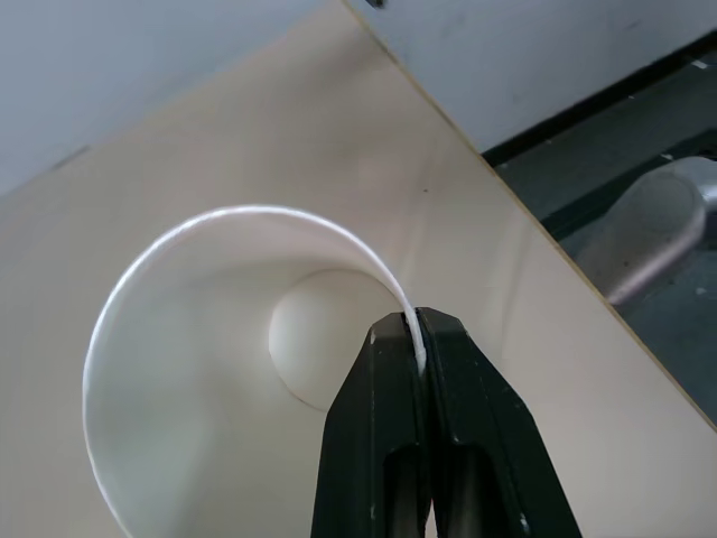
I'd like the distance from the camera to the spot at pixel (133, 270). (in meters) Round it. roughly 0.09 meters
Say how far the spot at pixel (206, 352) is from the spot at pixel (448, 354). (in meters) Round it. roughly 0.08 meters
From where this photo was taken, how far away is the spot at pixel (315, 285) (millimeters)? roughly 145 millimeters
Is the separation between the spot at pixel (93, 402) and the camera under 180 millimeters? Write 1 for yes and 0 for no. 1
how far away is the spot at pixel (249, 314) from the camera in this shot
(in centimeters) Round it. roughly 14 centimeters
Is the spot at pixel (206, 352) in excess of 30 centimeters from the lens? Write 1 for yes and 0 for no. 0
